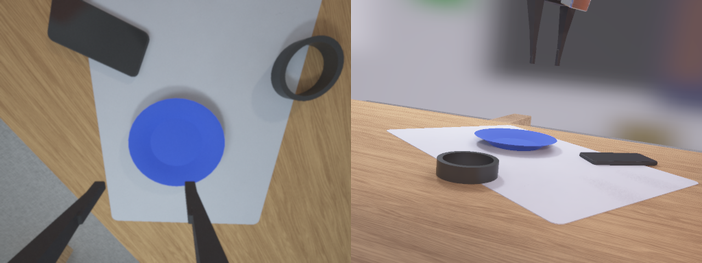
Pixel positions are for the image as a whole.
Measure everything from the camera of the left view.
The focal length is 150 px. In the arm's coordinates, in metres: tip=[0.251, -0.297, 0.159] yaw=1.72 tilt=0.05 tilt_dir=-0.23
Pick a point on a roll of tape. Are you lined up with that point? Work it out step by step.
Roll of tape: pixel (326, 76)
Spot straight below the gripper: (162, 123)
Error right in the image ≈ 0.265 m
Error up in the image ≈ 0.083 m
Image right, in the arm's axes = (cos(yaw), sin(yaw)) = (cos(1.72), sin(1.72)) = (-0.149, 0.989)
Image up, in the arm's axes = (-sin(yaw), cos(yaw)) = (-0.989, -0.149)
Move = error right × image right + error up × image up = 0.265 × (-0.149, 0.989) + 0.083 × (-0.989, -0.149) = (-0.122, 0.250) m
New position = tip + move = (0.251, -0.297) + (-0.122, 0.250) = (0.129, -0.047) m
Distance to move = √((-0.122)² + 0.250²) = 0.278 m
Lined up (within 0.02 m)? 0.278 ≥ 0.02, so no
